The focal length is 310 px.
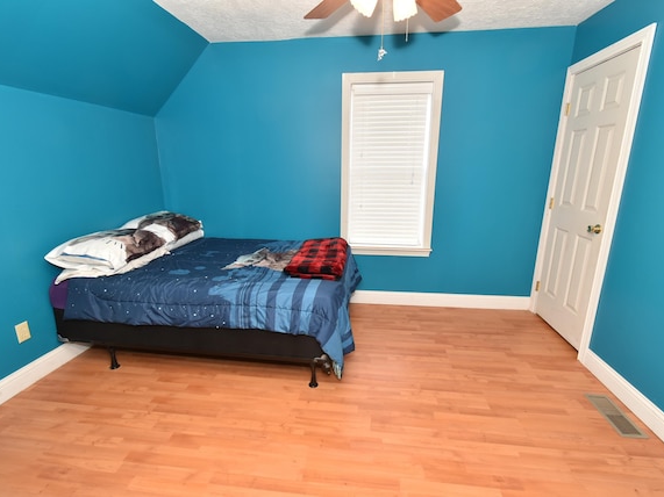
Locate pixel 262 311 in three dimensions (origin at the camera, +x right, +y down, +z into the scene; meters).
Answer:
(-0.45, 0.41, 2.02)

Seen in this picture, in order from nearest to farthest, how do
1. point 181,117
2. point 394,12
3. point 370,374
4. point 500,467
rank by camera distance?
1. point 500,467
2. point 394,12
3. point 370,374
4. point 181,117

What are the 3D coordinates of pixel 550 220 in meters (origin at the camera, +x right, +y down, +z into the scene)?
(2.03, -0.26, 2.88)

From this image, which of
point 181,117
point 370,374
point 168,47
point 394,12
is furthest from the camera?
point 181,117

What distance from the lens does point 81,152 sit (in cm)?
251

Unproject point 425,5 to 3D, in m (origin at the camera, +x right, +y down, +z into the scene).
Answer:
(0.57, -1.48, 1.90)

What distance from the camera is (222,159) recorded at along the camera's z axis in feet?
10.7

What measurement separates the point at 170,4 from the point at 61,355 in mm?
2699

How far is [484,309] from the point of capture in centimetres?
318

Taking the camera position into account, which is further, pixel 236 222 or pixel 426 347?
pixel 236 222

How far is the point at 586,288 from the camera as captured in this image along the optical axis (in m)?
2.35

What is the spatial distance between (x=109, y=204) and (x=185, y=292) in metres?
1.36

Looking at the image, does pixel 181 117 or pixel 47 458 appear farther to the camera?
pixel 181 117

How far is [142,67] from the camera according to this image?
8.59ft

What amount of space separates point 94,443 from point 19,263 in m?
1.28

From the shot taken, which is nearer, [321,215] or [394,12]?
[394,12]

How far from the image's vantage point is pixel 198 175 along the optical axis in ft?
11.0

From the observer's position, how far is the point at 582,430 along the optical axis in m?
1.75

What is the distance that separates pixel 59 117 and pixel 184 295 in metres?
1.64

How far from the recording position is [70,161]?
7.91 ft

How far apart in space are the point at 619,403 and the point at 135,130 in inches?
173

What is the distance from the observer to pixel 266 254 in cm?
274

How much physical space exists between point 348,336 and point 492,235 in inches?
73.9
